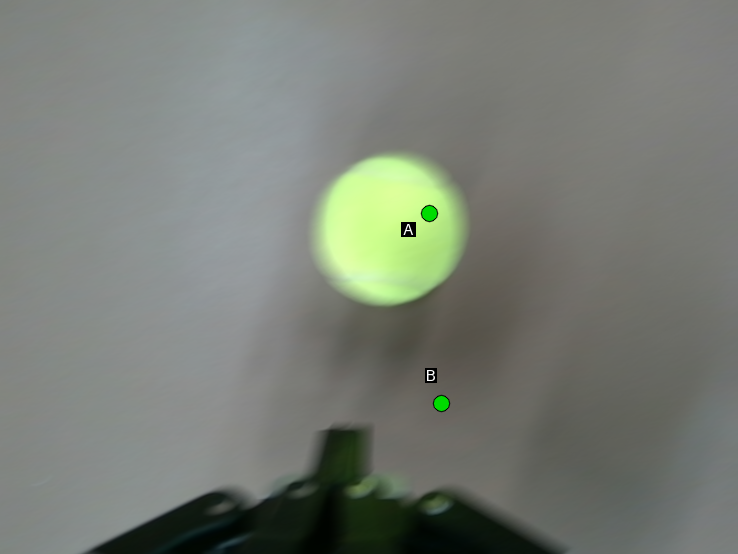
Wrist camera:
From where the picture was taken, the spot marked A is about 18.5 centimeters away.
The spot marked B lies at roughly 24.3 centimeters from the camera.
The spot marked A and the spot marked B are 11.0 centimeters apart.
